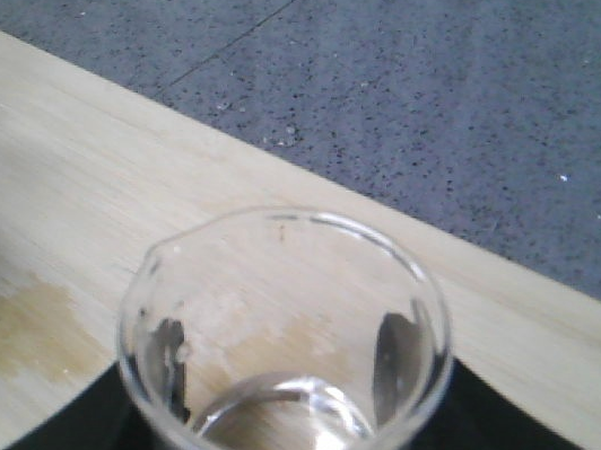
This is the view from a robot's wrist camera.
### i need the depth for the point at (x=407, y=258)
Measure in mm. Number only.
153

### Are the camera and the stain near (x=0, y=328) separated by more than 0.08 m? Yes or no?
yes

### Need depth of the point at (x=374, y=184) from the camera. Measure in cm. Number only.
21.7

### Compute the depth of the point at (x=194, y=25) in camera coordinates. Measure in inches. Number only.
12.0

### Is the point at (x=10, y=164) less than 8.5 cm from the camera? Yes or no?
no

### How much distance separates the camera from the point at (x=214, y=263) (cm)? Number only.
10.5

